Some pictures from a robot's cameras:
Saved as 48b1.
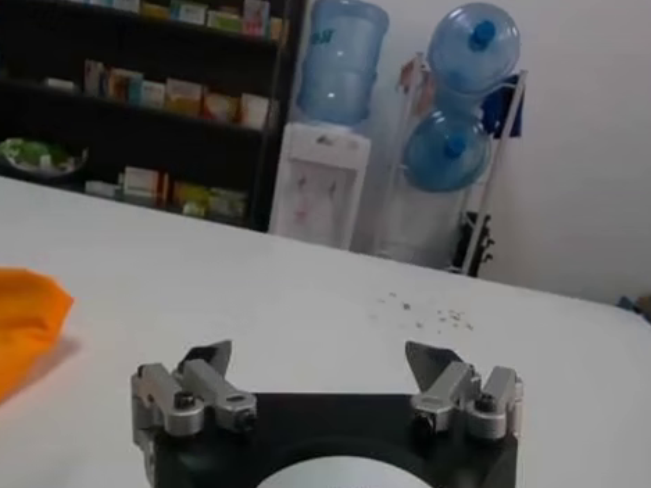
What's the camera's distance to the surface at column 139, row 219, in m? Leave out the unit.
0.63
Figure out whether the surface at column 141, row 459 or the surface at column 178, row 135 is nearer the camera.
surface at column 141, row 459
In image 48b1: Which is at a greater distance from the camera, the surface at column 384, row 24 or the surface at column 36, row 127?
surface at column 36, row 127
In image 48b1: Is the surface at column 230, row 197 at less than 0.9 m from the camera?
no
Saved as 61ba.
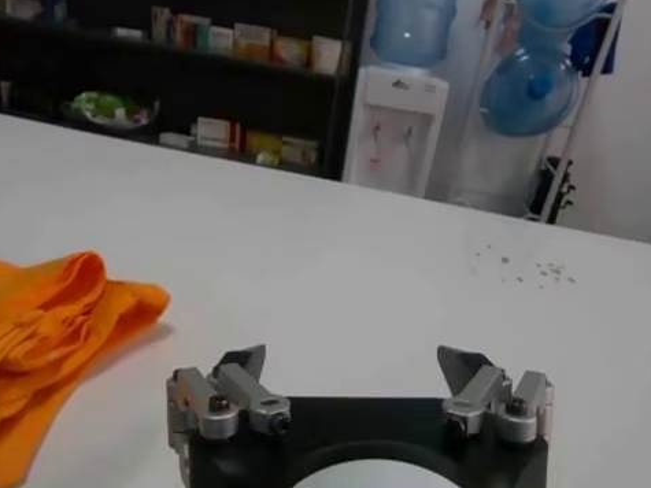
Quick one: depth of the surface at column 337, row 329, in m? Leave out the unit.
0.35
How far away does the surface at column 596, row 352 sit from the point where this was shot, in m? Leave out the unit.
0.37
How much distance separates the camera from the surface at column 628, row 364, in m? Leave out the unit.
0.36
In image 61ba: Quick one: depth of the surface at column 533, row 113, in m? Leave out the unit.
1.36
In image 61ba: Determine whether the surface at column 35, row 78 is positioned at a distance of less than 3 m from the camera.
yes
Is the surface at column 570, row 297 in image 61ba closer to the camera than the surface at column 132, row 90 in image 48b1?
yes
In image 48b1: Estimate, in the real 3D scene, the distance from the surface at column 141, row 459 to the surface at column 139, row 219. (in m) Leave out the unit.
0.43
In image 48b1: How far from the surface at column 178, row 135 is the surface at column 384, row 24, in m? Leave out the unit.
0.93
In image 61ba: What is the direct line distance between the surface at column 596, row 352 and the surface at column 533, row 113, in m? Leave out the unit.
1.17
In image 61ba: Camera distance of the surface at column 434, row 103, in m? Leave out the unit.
1.45
